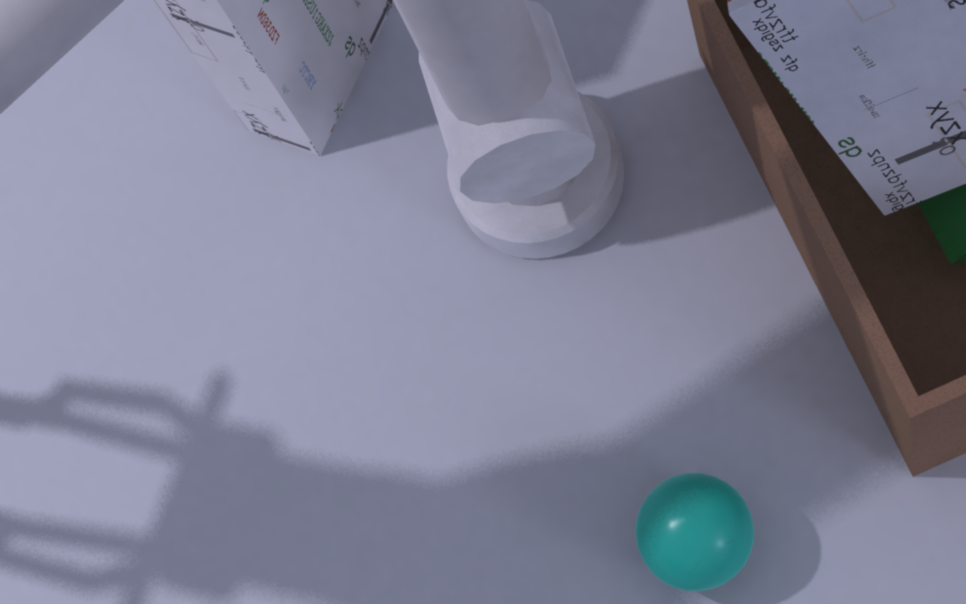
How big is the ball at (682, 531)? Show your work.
Physical span: about 6.5 cm
Edge pixels: (635, 531), (753, 531)
Span in the image = 753 - 635 = 118 px
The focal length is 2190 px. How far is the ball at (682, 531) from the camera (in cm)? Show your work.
Distance from the camera = focal length * physical span / span in the image = 2190 * 6.5 / 118 = 120.6 cm
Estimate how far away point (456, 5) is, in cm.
108.0
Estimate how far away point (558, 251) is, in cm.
133.6
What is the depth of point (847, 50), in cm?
111.8
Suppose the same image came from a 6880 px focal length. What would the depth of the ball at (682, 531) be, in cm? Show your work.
Distance from the camera = focal length * physical span / span in the image = 6880 * 6.5 / 118 = 379.0 cm
